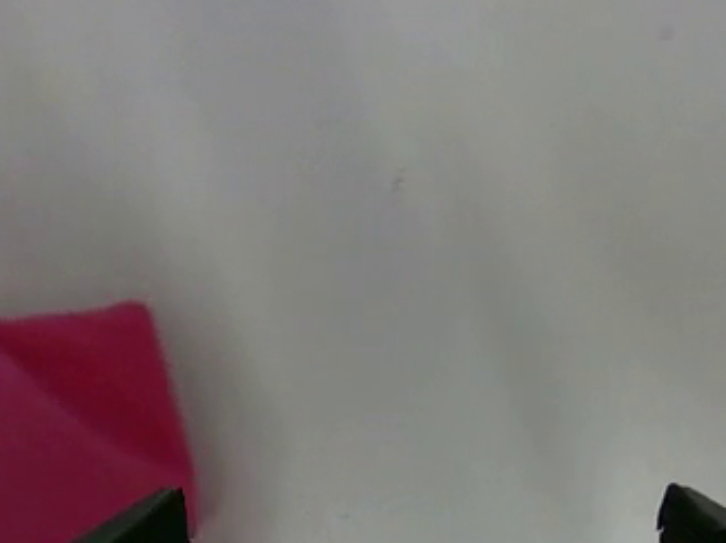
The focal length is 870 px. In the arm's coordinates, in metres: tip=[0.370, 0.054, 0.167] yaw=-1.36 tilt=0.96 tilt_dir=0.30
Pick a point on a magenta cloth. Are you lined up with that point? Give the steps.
Magenta cloth: pixel (30, 426)
Going straight down, the gripper lands at: (478, 488)
Gap right in the image ≈ -0.142 m
Gap up in the image ≈ 0.021 m
Image right, in the arm's axes = (cos(yaw), sin(yaw)) = (cos(-1.36), sin(-1.36)) = (0.209, -0.978)
Image up, in the arm's axes = (-sin(yaw), cos(yaw)) = (0.978, 0.209)
Move = gap right × image right + gap up × image up = -0.142 × (0.209, -0.978) + 0.021 × (0.978, 0.209) = (-0.009, 0.143) m
Goal = tip + move = (0.370, 0.054) + (-0.009, 0.143) = (0.361, 0.197) m
Length of the move = √((-0.009)² + 0.143²) = 0.143 m
Lined up (within 0.02 m)? 0.143 ≥ 0.02, so no
